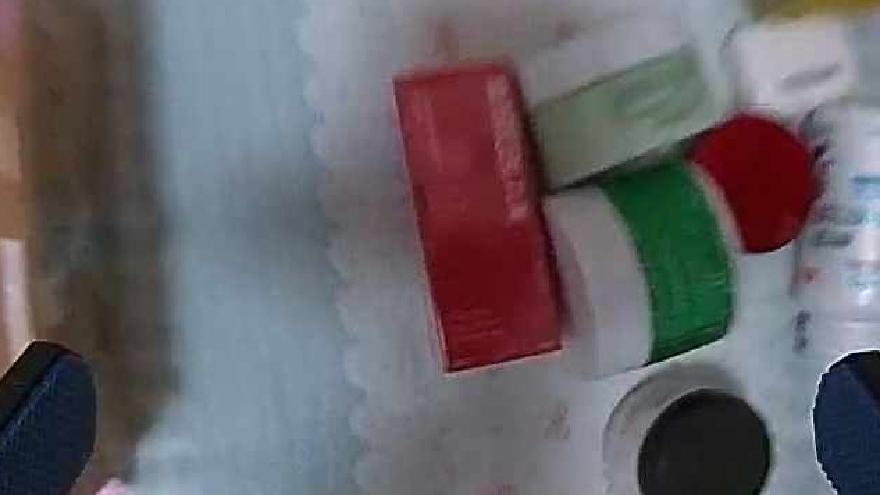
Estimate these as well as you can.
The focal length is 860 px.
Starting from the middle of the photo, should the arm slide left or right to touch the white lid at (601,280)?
right
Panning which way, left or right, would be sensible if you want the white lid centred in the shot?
right
